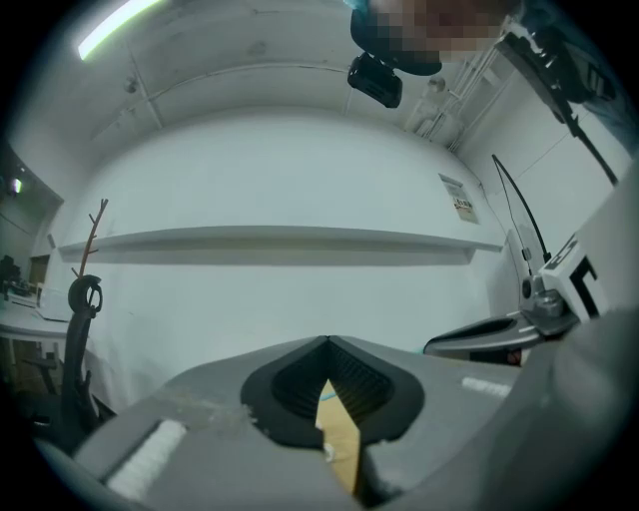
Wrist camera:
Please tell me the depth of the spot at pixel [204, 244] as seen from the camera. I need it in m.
0.745 metres.
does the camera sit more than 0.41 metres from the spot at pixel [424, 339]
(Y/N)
Y.
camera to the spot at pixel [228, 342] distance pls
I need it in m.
0.610 metres.
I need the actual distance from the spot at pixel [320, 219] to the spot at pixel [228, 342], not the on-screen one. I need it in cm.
76.6 centimetres.
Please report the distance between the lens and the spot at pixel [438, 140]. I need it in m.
1.447 metres.
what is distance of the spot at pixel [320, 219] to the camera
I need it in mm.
725 millimetres.
